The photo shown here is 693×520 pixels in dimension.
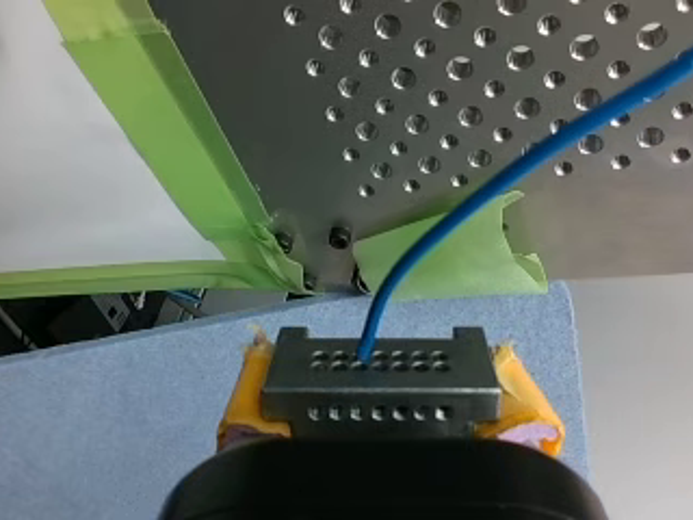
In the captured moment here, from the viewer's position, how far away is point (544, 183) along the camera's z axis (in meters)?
0.256

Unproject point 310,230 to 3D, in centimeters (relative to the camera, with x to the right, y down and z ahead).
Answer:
(-1.7, -1.4, 30.6)

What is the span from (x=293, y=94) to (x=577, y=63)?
101mm

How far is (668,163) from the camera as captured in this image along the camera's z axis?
0.238m

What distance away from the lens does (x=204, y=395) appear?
382 millimetres

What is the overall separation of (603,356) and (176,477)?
1.571 feet

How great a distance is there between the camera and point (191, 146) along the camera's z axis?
0.911ft

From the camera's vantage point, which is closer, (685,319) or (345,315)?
(345,315)

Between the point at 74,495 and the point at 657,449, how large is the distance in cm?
55.2

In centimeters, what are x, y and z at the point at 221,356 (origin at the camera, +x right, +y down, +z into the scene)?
(-6.9, 5.3, 36.2)

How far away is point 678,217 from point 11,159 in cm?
29.2

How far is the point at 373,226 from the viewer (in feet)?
0.968

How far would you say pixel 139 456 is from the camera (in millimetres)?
421

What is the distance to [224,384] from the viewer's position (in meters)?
0.375

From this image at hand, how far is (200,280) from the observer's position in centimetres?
36.4

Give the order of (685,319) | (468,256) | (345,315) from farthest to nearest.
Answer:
(685,319), (345,315), (468,256)

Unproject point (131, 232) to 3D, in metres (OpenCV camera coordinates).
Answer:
(-0.110, -0.014, 0.337)

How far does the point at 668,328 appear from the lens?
67.5cm

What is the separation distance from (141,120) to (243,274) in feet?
0.342

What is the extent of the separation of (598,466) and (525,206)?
50.9 cm

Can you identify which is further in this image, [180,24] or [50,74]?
[50,74]

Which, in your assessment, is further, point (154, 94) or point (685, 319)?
point (685, 319)

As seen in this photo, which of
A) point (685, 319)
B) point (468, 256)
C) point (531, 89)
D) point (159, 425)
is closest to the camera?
point (531, 89)
